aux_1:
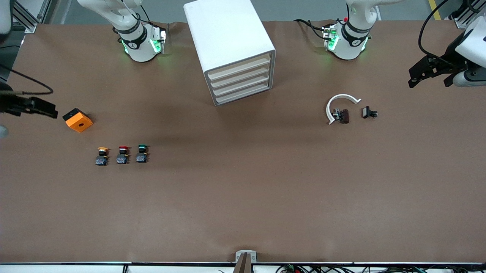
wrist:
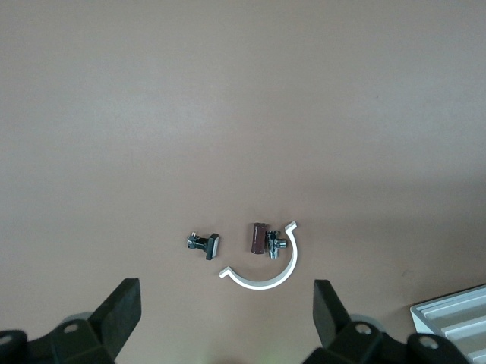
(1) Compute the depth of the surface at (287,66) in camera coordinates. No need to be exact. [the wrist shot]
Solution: Somewhere near 59 cm.
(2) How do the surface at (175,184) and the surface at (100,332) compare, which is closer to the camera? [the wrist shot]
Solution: The surface at (100,332) is closer.
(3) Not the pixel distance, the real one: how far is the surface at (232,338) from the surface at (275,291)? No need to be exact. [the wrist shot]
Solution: Roughly 16 cm in a straight line.
